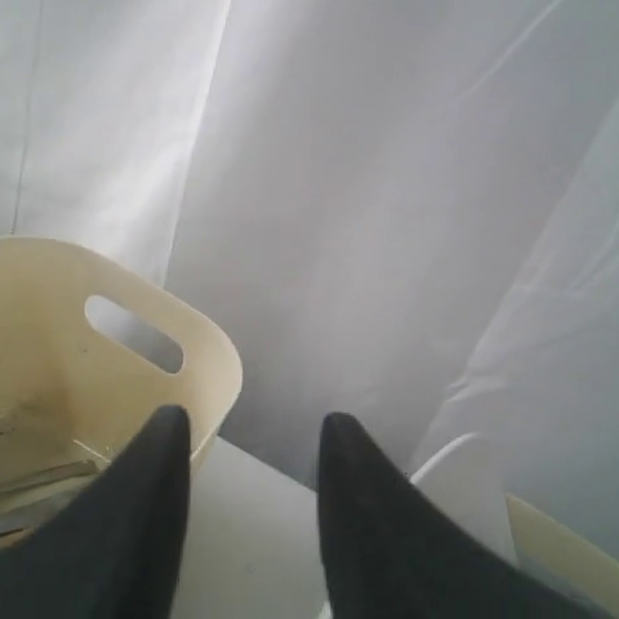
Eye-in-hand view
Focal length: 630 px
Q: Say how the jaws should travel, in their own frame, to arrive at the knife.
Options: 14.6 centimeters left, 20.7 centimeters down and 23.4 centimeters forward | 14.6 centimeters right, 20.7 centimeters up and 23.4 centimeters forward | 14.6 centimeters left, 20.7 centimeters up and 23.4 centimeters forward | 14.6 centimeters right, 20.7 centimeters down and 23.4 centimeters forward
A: 14.6 centimeters left, 20.7 centimeters down and 23.4 centimeters forward
